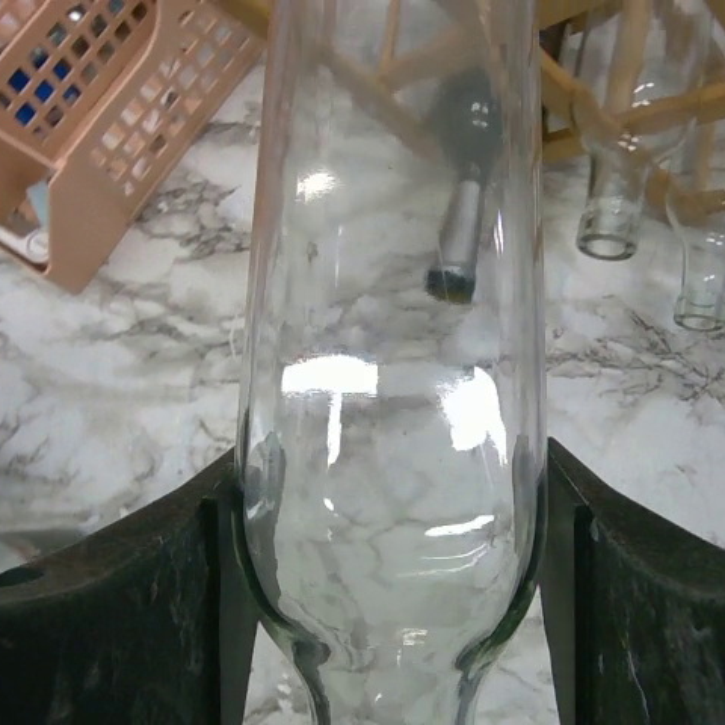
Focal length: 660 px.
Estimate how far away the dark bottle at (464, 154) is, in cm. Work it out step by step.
Physical size ≈ 4.3 cm
Edge pixels: (463, 302), (465, 71)
Size in pixels = √((465 - 463)² + (302 - 71)²) = 231 px
Distance = focal length · physical size / size in pixels = 660 · 4.3 / 231 = 12.3 cm
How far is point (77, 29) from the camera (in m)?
0.44
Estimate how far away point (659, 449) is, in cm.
44.2
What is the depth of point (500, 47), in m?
0.12
